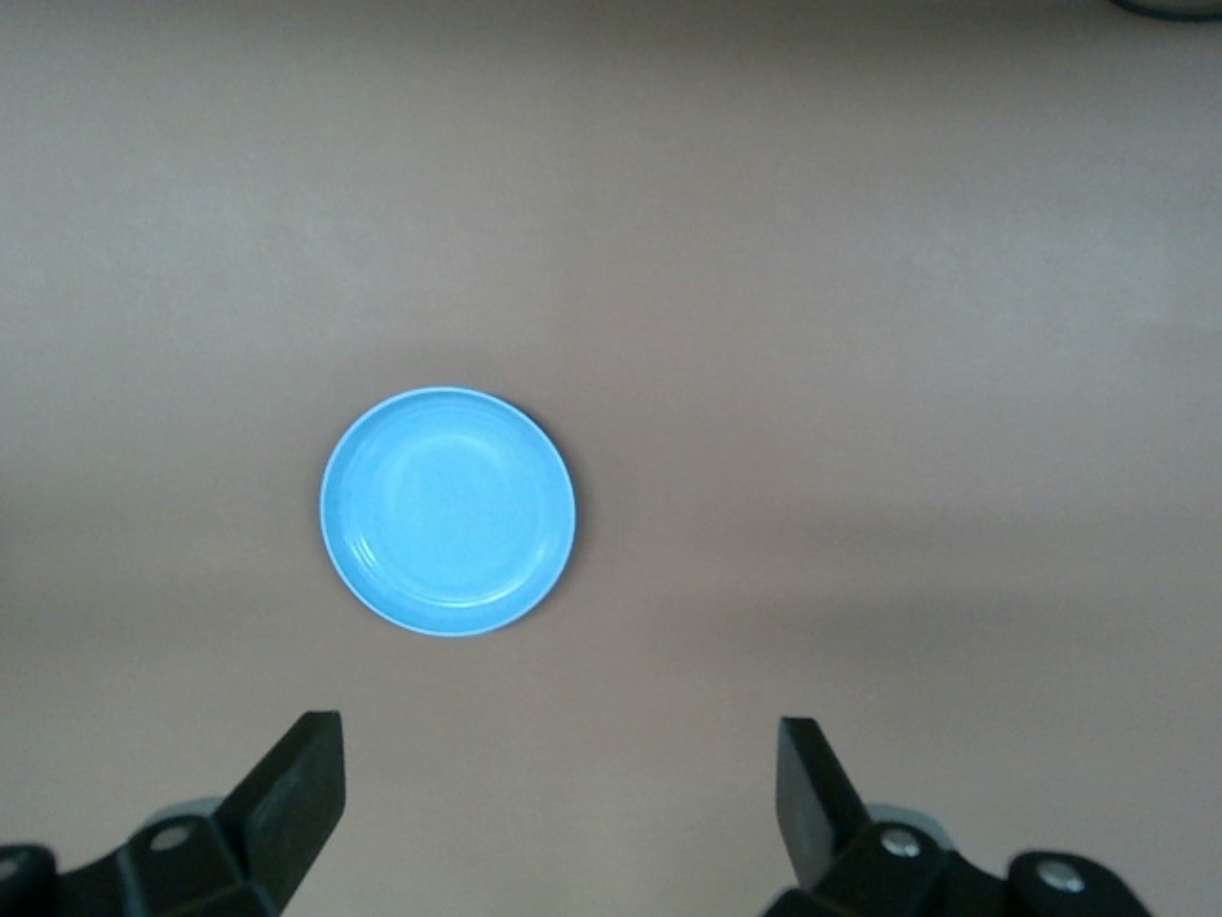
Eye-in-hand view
Edge to edge, the blue plate seen at (447, 507) spans 19.8 centimeters.
The blue plate seen at (447, 507) sits 59.2 centimeters from the camera.
